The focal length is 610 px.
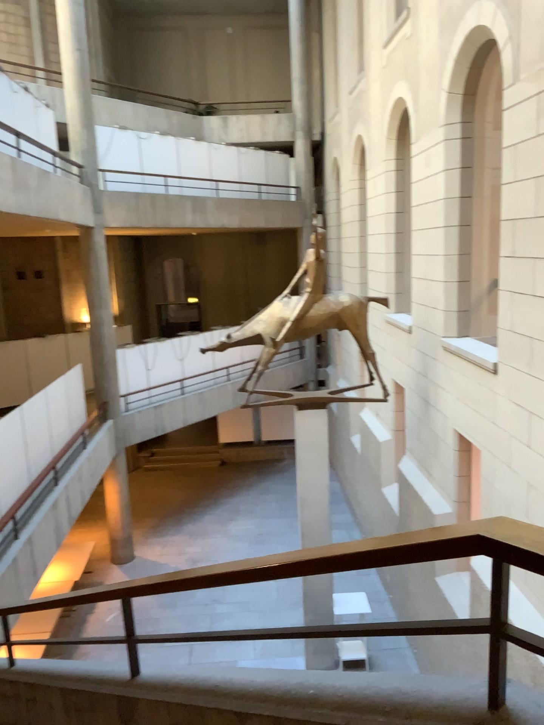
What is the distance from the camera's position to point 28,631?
352 cm

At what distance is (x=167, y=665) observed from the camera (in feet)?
9.03

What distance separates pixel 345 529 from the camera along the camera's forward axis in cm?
201

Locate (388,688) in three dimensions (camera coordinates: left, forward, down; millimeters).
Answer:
(-313, 1613, 889)

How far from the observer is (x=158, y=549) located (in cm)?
247

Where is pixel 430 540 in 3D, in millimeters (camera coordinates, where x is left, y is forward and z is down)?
(-376, 1424, 439)

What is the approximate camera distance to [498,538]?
1.30 meters

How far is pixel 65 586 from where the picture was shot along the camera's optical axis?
321 cm

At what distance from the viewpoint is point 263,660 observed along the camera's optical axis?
7.00 ft

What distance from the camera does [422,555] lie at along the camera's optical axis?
1441 millimetres

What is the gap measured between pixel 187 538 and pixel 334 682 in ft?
2.93

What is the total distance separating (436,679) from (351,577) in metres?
0.34

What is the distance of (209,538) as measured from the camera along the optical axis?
93.3 inches

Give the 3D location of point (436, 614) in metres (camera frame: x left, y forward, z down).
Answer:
(-0.44, 1.60, 0.69)
